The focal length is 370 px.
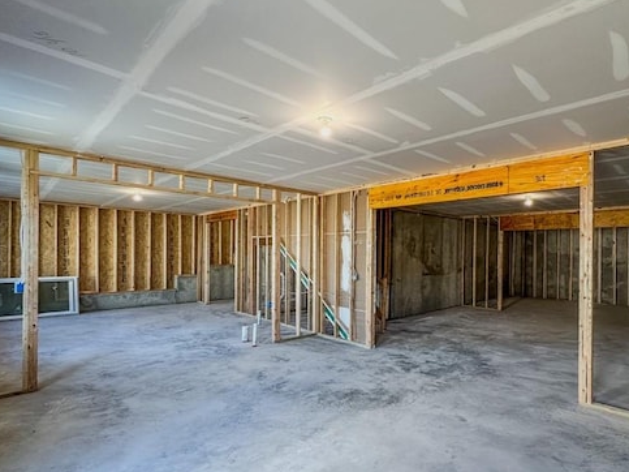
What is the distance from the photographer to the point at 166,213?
445 inches

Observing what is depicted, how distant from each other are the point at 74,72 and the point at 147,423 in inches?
114

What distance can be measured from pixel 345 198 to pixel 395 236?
92.4 inches

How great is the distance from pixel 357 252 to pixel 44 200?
7.77 metres

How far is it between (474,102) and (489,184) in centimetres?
212

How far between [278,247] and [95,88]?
154 inches

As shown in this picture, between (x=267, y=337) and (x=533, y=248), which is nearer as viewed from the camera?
(x=267, y=337)

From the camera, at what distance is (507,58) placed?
7.14 feet

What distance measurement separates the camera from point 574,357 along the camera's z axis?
17.3 feet

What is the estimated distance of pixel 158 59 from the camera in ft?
8.00

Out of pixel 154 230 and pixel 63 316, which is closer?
pixel 63 316

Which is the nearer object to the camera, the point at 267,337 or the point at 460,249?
the point at 267,337

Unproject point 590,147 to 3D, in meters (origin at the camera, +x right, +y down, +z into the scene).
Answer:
(2.91, -0.92, 3.74)

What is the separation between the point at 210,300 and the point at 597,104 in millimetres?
10844

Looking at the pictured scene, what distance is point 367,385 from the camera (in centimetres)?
430

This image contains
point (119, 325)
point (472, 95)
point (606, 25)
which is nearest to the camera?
point (606, 25)

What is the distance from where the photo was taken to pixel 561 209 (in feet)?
29.8

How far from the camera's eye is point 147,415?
361 cm

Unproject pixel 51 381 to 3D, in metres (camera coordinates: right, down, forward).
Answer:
(-3.13, 1.76, 4.61)

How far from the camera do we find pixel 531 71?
7.56 feet

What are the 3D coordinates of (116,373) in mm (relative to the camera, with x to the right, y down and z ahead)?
(-2536, 1789, 4904)

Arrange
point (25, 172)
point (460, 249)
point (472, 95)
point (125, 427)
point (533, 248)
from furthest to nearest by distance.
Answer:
point (533, 248), point (460, 249), point (25, 172), point (125, 427), point (472, 95)

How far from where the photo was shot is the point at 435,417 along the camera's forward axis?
3.38m
